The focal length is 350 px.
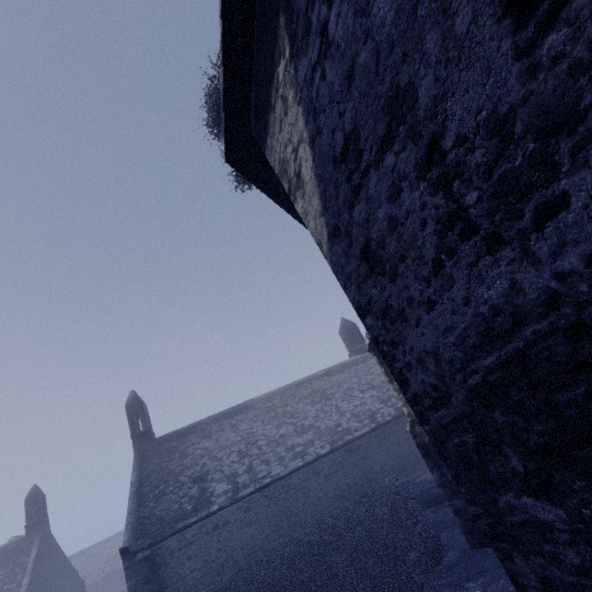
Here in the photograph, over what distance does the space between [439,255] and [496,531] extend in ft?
8.25

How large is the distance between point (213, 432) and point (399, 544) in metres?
20.3

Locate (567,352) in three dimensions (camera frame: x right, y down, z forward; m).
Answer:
(1.62, 0.34, 2.02)

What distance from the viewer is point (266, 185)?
665cm

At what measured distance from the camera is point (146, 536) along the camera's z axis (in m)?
18.4

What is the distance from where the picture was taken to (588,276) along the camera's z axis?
5.91 feet

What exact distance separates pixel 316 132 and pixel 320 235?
1.25 m

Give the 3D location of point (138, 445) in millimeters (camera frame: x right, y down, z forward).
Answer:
(-10916, 10440, 25157)

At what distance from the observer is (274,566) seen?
12189 millimetres

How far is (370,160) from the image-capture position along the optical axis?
319cm

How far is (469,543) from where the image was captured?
20.5 ft

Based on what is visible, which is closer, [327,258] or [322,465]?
[327,258]

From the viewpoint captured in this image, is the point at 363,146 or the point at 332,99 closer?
the point at 363,146

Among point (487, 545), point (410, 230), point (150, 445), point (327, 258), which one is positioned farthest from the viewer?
point (150, 445)

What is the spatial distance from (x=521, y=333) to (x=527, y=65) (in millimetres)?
1568

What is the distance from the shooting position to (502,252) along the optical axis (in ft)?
7.27

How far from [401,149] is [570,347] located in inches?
73.1

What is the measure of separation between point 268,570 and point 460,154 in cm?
1347

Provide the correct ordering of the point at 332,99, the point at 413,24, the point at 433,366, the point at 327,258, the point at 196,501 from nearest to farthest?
the point at 413,24
the point at 433,366
the point at 332,99
the point at 327,258
the point at 196,501

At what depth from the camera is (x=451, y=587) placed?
5.38m

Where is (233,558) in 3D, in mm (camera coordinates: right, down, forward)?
(-3122, 13349, 18219)

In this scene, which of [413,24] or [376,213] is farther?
[376,213]

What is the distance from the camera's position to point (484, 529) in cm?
321
